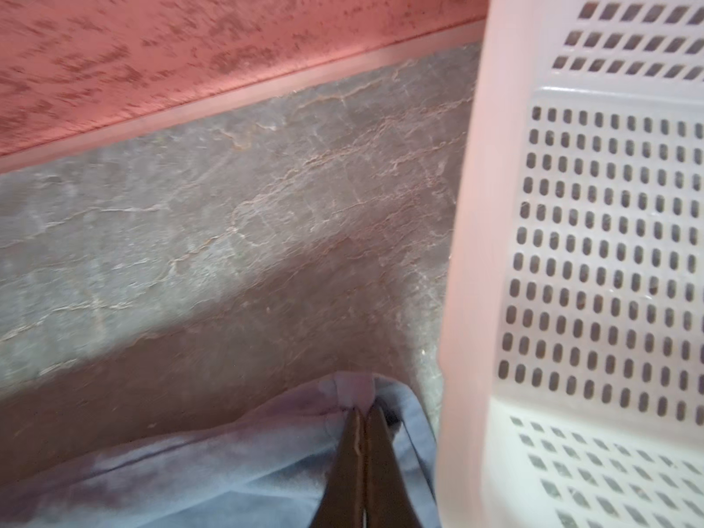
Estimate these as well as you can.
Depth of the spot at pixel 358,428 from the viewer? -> 0.083 metres.
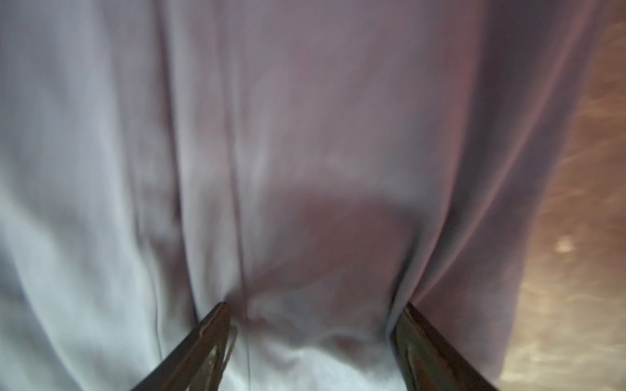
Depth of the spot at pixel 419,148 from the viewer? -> 0.080 metres.
